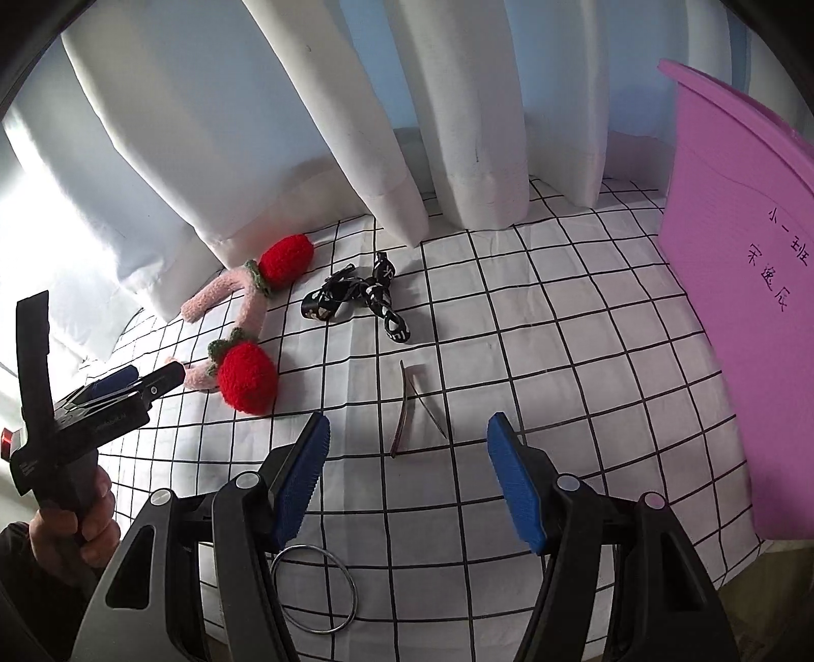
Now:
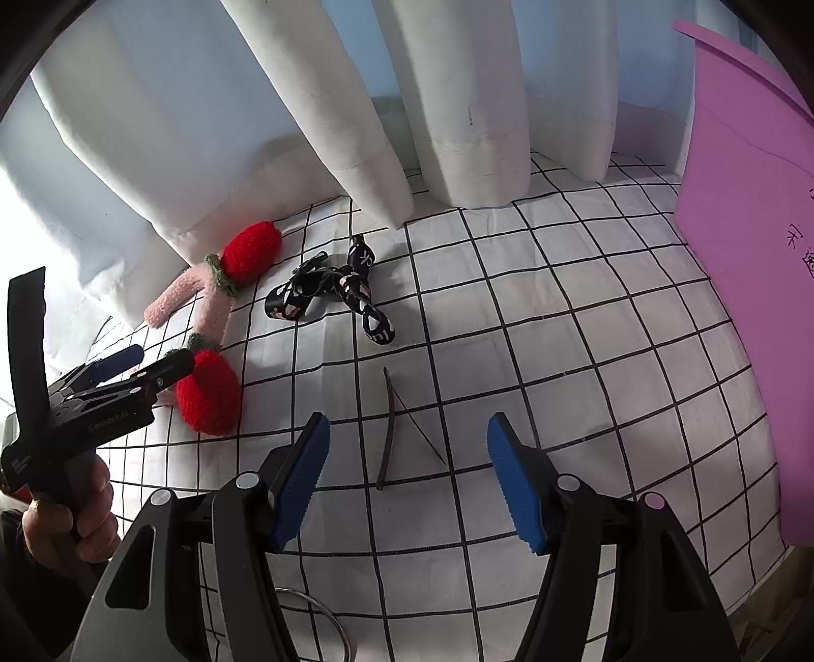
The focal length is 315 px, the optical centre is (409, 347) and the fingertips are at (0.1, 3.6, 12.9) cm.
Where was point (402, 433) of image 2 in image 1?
[413, 414]
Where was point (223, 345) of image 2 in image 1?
[260, 339]
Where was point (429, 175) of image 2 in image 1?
[443, 200]
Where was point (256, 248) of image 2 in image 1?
[291, 257]
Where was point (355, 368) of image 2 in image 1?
[376, 361]
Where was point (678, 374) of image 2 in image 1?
[648, 375]
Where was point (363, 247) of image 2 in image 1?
[386, 263]
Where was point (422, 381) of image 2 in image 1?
[431, 374]
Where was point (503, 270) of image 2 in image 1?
[501, 285]
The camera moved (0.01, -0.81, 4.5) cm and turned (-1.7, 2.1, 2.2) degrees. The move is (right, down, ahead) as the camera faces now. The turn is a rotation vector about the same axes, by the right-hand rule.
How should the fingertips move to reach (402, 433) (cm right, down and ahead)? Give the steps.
Match in image 1: (413, 414)
Lens distortion: small
With the camera's turn undone = (413, 414) rotated by (1.7, -2.1, -2.2) degrees = (404, 404)
Disparity in y = 404 − 433 = -29 px
Pixels from centre = 404 − 347 = 57 px
Depth = (focal length × move down − pixels from centre × move ahead) ÷ disparity = (315 × (-0.81) − 57 × 4.5) ÷ (-29) = (-255.15 − 256.5) ÷ (-29) = -511.65 ÷ (-29) = 17.6 cm
Right of the camera ≈ -0.4 cm
Down from the camera ≈ 5.0 cm
Offset = (right, down, depth) − fingertips = (-0.4, 5.0, 17.6) − (0.1, 3.6, 12.9) = (-0.5, 1.4, 4.7) cm
Is that point where the fingertips would close? no
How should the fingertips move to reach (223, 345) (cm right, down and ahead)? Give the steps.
Match in image 1: (260, 339)
Lens distortion: too large to triangulate
Depth by eye ≈ 23.2 cm
Right of the camera ≈ -15.8 cm
Down from the camera ≈ -0.1 cm
Offset = (right, down, depth) − fingertips = (-15.8, -0.1, 23.2) − (0.1, 3.6, 12.9) = (-15.9, -3.7, 10.3) cm
Is that point where the fingertips would close? no
